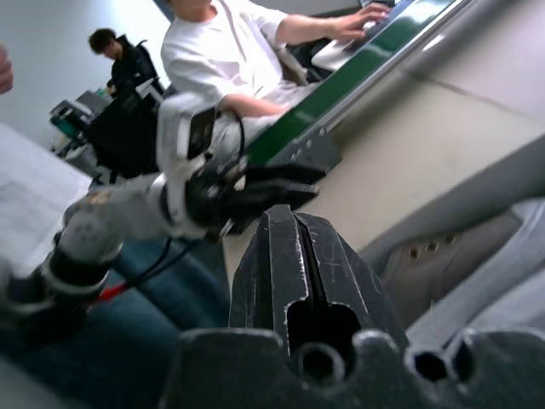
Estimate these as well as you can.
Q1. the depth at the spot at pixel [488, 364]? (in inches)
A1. 1.9 in.

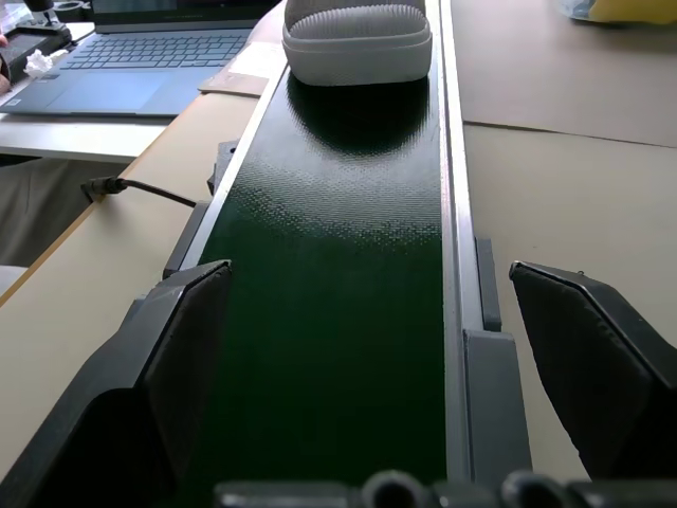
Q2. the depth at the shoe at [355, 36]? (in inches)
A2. 7.9 in.

